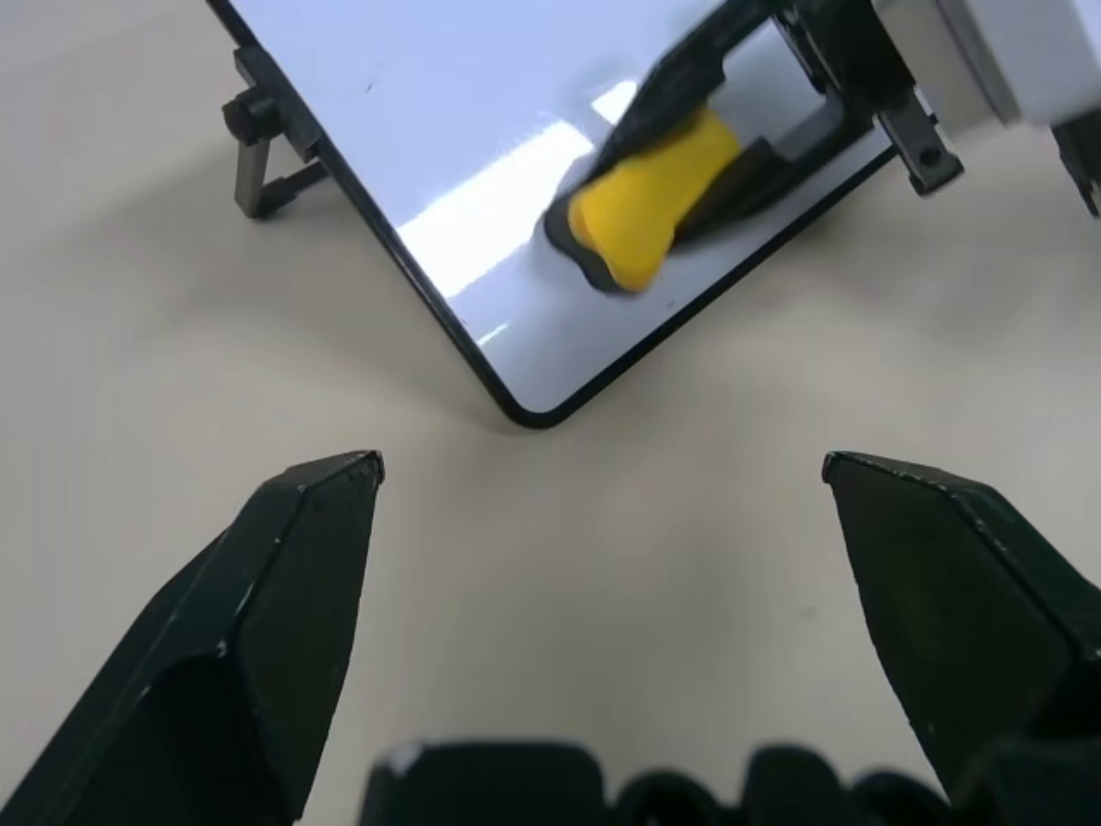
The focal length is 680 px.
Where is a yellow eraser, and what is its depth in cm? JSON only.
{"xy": [625, 215], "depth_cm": 19.2}
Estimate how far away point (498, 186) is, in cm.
19.8
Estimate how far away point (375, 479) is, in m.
0.102
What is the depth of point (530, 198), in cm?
20.2
